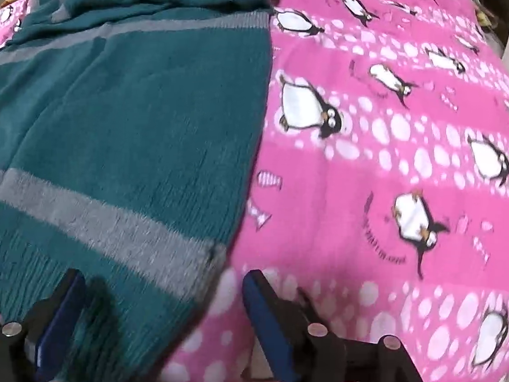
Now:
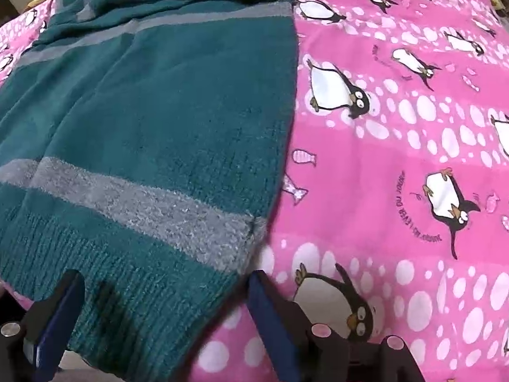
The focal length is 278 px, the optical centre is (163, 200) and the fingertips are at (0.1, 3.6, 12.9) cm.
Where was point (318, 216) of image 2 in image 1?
[281, 240]
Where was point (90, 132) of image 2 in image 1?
[56, 143]
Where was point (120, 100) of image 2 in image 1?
[88, 110]
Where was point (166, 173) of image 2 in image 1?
[129, 193]
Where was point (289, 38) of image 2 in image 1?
[263, 51]
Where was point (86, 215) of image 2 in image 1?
[50, 232]
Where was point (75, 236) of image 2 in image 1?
[39, 253]
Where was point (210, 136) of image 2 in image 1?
[175, 155]
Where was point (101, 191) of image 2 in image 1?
[65, 208]
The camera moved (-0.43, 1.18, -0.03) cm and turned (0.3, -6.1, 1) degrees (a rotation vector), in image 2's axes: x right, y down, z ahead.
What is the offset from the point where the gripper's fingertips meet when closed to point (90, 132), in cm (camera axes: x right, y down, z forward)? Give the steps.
Same point in image 1: (56, 143)
Lens distortion: small
Without the rotation = (56, 143) rotated by (-0.3, 6.1, -1) degrees = (88, 148)
Shift in y = 148 - 132 = 16 px
Pixels from centre = 148 - 200 = -52 px
Depth = (focal length × move down - pixels from centre × move ahead) / shift = (278 × 1.18 - (-52) × (-0.03)) / 16 = (328.04 - 1.56) / 16 = 326.48 / 16 = 20.4 cm
Right of the camera ≈ -5.6 cm
Down from the camera ≈ -5.2 cm
Offset = (right, down, depth) - fingertips = (-5.6, -5.2, 20.4) - (0.1, 3.6, 12.9) = (-5.7, -8.8, 7.5) cm
Would closing now pinch that exact spot? no
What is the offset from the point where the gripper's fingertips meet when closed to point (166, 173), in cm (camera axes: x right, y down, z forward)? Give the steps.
Same point in image 1: (129, 193)
Lens distortion: small
Without the rotation = (129, 193) rotated by (-0.3, 6.1, -1) degrees = (159, 195)
Shift in y = 195 - 173 = 22 px
Pixels from centre = 195 - 200 = -5 px
Depth = (focal length × move down - pixels from centre × move ahead) / shift = (278 × 1.18 - (-5) × (-0.03)) / 22 = (328.04 - 0.15) / 22 = 327.89 / 22 = 14.9 cm
Right of the camera = (x - centre x) × depth / focal length = (166 - 163) × 14.9 / 278 = 0.2 cm
Down from the camera = (y - centre y) × depth / focal length = (173 - 200) × 14.9 / 278 = -1.4 cm
Offset = (right, down, depth) - fingertips = (0.2, -1.4, 14.9) - (0.1, 3.6, 12.9) = (0.1, -5.0, 2.0) cm
Would closing now pinch that exact spot? no
